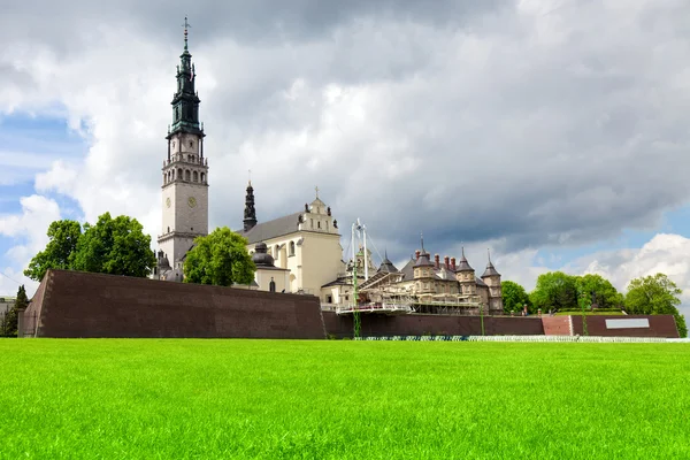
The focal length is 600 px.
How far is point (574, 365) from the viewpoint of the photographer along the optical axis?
15539 mm

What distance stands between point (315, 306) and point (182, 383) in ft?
161

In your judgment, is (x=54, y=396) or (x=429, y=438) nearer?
(x=429, y=438)

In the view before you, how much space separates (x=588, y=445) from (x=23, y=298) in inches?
3130

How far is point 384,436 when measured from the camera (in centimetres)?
617

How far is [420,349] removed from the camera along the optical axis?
2622 centimetres

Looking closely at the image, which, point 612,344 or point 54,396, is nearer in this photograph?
point 54,396

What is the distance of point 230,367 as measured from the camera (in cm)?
1380

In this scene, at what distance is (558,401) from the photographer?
861 cm

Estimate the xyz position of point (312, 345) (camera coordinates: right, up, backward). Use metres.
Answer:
(-1.63, -5.76, -30.09)

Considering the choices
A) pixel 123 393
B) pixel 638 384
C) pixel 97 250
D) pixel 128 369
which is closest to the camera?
pixel 123 393

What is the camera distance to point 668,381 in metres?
11.6

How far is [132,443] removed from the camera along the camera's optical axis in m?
5.76

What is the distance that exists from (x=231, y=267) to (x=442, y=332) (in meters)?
28.2

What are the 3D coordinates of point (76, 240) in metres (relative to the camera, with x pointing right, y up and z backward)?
(-31.66, -1.29, -71.19)

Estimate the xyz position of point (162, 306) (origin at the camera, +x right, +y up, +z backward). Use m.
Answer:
(-13.22, -5.55, -43.78)

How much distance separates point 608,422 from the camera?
7.04 meters

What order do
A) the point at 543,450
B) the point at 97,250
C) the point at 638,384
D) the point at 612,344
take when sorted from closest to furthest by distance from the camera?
the point at 543,450 → the point at 638,384 → the point at 612,344 → the point at 97,250

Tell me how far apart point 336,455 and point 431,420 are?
2.04 meters

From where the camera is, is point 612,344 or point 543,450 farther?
point 612,344

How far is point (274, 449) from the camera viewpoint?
553 cm

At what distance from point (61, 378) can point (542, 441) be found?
28.3ft

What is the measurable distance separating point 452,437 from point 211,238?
2716 inches
